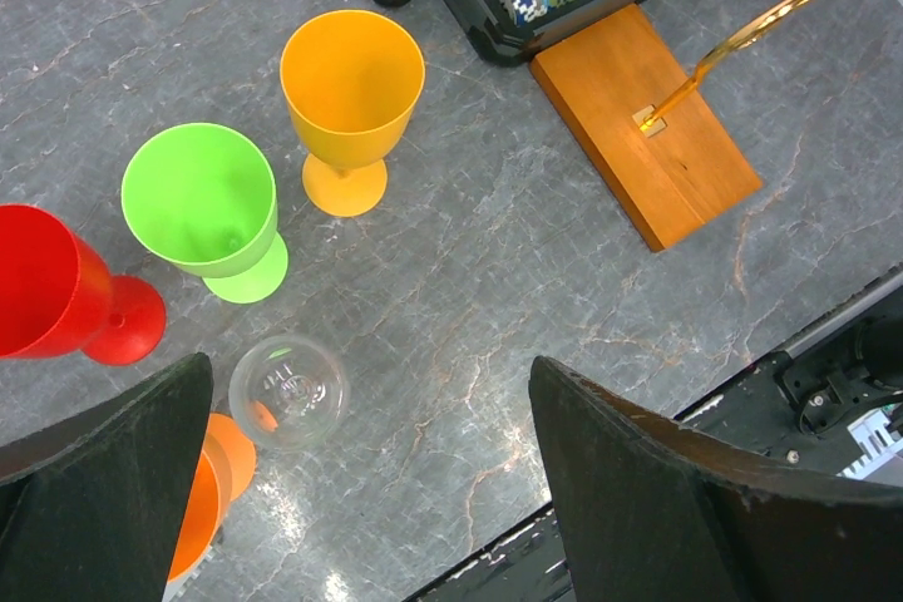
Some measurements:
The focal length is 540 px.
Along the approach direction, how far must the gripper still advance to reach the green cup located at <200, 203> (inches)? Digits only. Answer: 8.4
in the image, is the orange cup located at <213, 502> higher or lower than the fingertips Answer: lower
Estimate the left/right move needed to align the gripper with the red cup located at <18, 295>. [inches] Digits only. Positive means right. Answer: -9.1
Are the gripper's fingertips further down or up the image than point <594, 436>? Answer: up
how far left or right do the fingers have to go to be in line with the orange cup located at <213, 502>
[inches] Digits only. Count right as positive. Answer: -3.3
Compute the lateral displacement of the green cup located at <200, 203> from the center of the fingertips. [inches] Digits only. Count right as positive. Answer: -4.8
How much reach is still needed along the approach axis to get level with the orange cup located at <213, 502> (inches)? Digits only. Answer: 0.7
